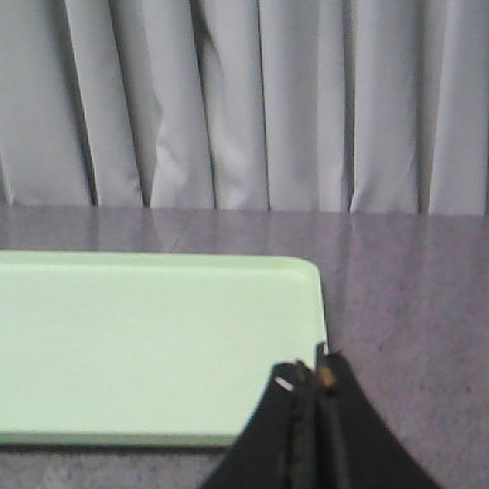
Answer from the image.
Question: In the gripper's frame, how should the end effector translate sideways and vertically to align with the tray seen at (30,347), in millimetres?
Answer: Left by 185 mm and down by 144 mm.

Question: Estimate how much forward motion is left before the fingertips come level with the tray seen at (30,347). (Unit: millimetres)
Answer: 266 mm.

